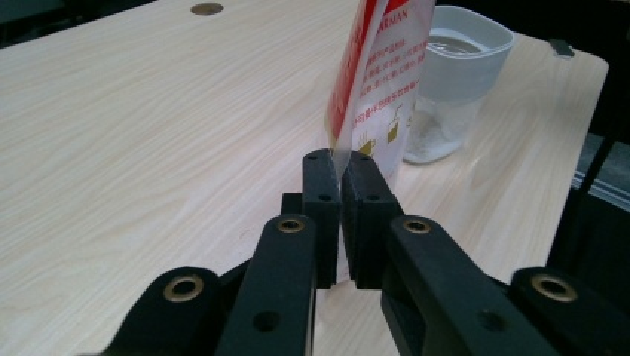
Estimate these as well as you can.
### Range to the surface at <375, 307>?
The surface at <375, 307> sits about 20.1 centimetres away.

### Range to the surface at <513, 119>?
The surface at <513, 119> sits about 33.3 centimetres away.

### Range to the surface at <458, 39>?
The surface at <458, 39> sits about 26.1 centimetres away.

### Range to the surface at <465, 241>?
The surface at <465, 241> sits about 23.5 centimetres away.

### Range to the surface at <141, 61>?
The surface at <141, 61> sits about 38.6 centimetres away.

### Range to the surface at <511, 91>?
The surface at <511, 91> sits about 36.8 centimetres away.

